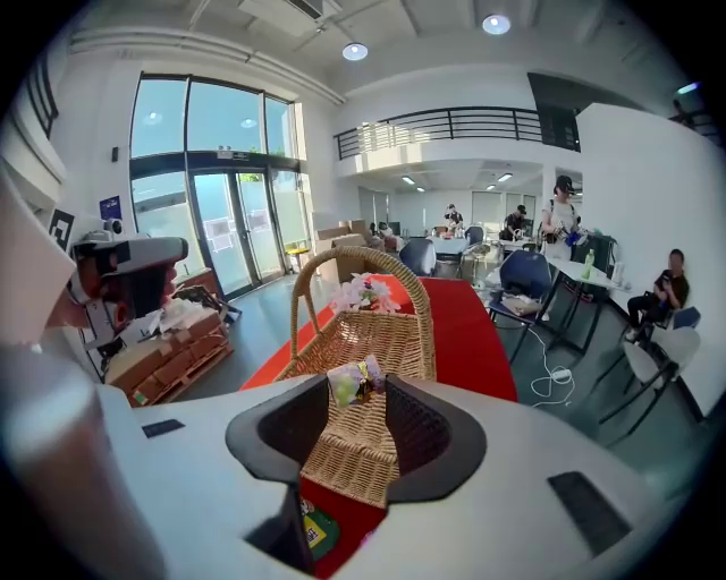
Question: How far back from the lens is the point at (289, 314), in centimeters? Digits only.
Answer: 224.5

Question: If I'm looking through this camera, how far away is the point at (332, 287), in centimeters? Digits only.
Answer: 294.3

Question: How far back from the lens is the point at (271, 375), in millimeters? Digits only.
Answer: 432

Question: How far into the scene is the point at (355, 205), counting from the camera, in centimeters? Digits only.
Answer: 519.2

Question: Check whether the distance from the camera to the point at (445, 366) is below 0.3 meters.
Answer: no

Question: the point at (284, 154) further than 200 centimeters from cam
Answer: yes

